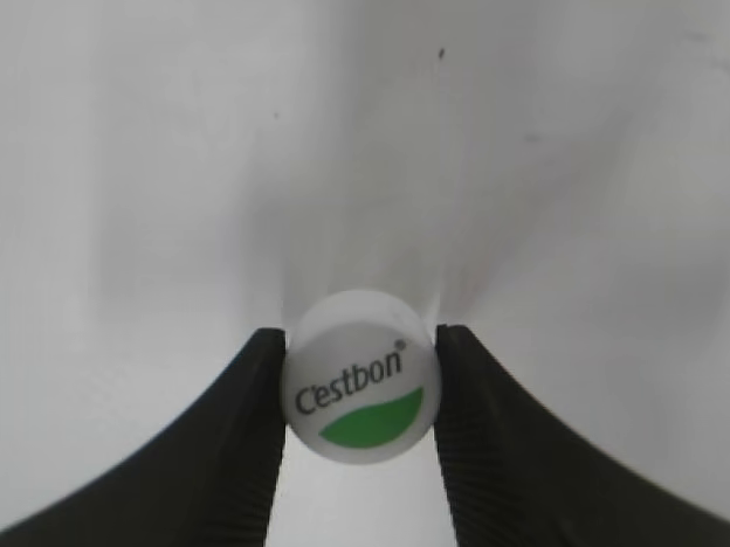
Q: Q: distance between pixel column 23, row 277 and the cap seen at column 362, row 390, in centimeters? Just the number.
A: 8.1
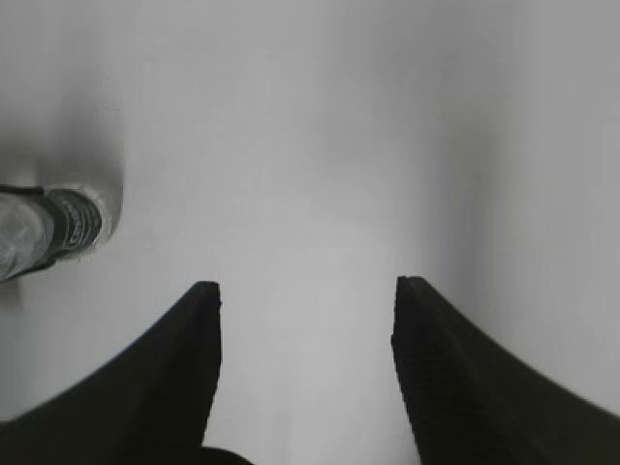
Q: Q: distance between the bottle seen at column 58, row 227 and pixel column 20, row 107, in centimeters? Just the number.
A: 12.6
